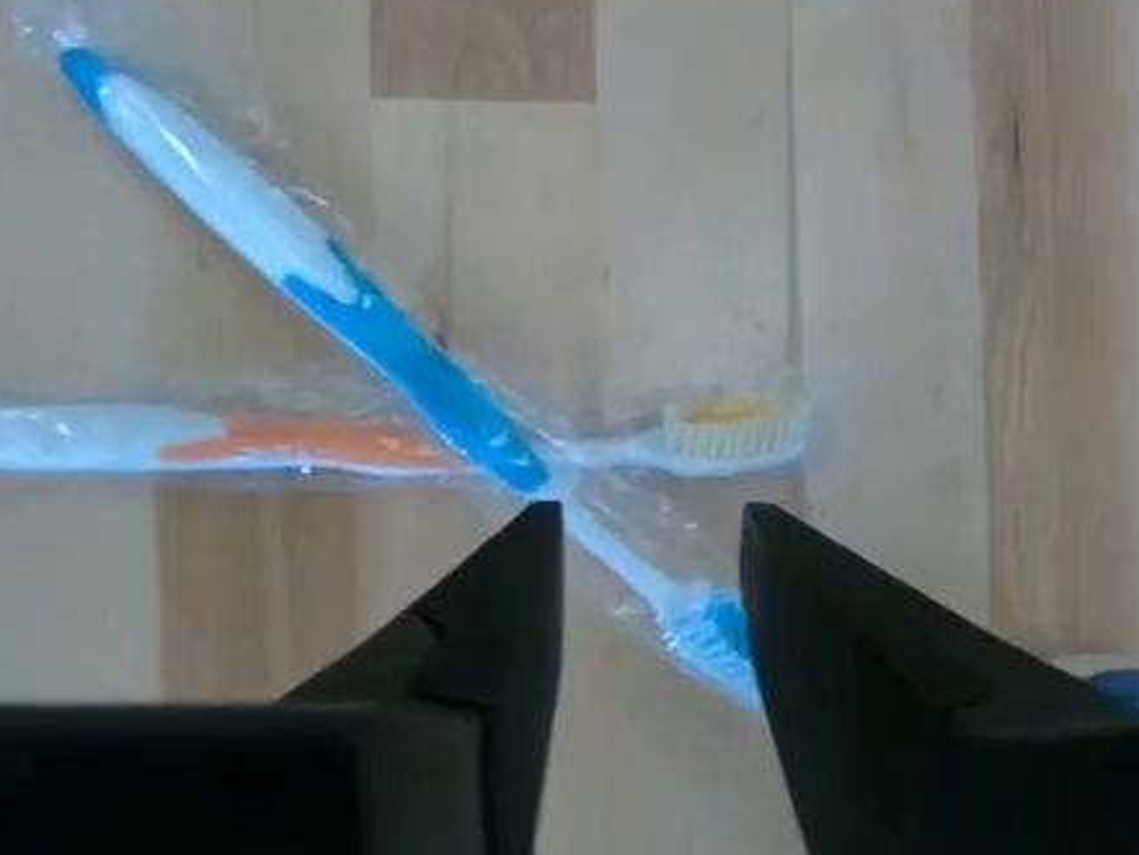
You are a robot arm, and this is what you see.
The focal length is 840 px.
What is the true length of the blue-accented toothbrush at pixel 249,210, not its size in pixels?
4.9 inches
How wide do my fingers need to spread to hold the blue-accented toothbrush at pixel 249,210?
0.5 inches
